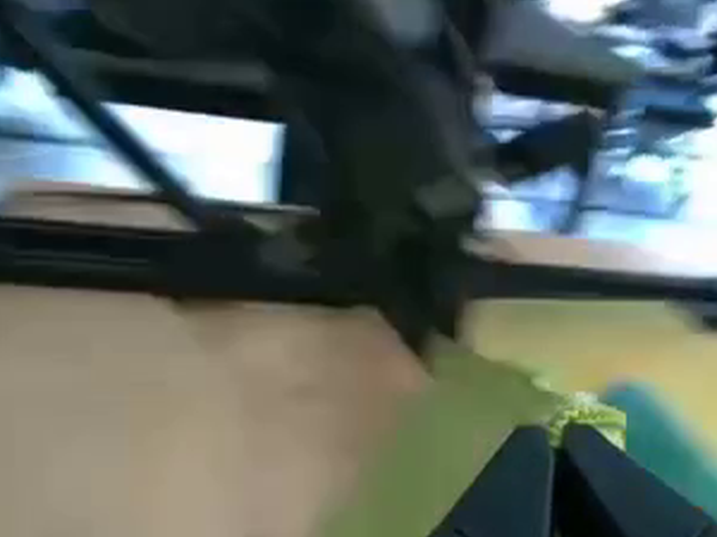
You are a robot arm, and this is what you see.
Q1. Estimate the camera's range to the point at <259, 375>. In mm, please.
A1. Close to 568 mm.

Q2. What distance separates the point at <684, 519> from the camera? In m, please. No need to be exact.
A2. I'd estimate 0.07 m.

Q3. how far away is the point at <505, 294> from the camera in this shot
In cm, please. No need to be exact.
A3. About 73 cm from the camera.

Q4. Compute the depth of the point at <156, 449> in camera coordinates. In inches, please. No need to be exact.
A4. 19 in from the camera.

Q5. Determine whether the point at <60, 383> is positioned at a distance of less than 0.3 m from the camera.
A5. no

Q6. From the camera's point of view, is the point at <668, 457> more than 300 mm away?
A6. yes

